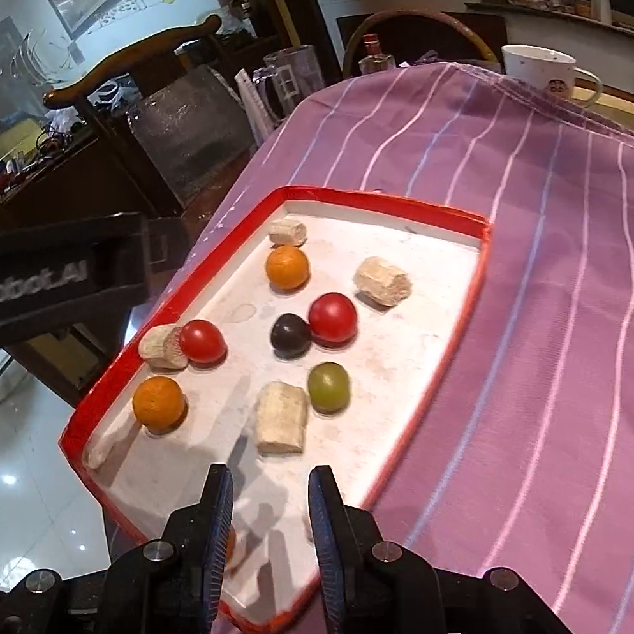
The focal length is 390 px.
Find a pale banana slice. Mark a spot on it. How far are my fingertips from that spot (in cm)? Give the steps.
Where the fingertips would meet: pixel (269, 482), depth ≈ 12.9 cm
Pale banana slice: pixel (280, 430), depth ≈ 20.6 cm
Ahead = object depth − fingertip depth = 20.6 − 12.9 = 7.7 cm
Right of the fingertips ≈ 0.7 cm
Down from the fingertips ≈ -0.7 cm
Distance = √(ahead² + right² + down²) = √(7.7² + 0.7² + (-0.7)²) = 7.8 cm
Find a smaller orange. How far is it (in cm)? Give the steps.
Position in the image: (287, 266)
Edges: (287, 245), (287, 290)
Size in the image = 290 − 245 = 45 px
Real size ≈ 3.4 cm
Distance = focal length × real size / size in the image = 390 × 3.4 / 45 = 29.5 cm
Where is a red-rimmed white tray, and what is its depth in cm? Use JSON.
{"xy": [397, 358], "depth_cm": 23.2}
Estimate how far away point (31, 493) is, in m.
1.340
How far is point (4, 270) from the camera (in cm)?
5.3
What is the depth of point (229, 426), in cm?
24.6
